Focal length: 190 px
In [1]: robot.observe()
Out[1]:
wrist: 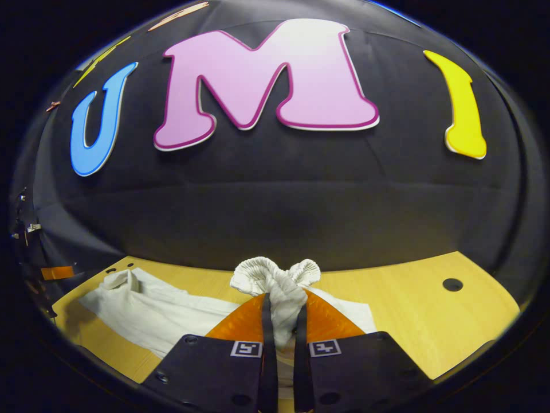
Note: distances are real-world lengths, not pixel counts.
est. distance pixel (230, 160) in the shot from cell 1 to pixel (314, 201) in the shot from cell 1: 18.9 cm.
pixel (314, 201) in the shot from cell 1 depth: 35.8 cm.
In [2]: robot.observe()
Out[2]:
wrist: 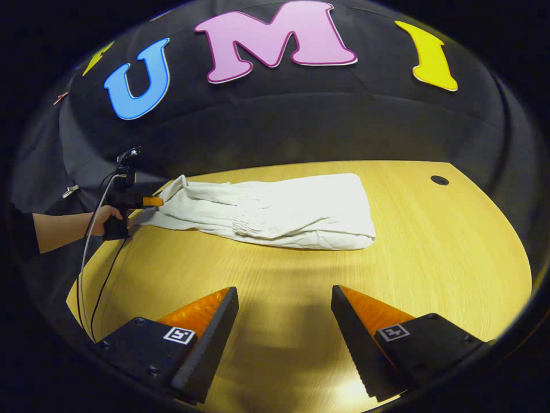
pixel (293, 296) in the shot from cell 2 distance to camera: 21.4 cm.
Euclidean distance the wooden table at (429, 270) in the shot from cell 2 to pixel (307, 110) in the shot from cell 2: 45.7 cm.
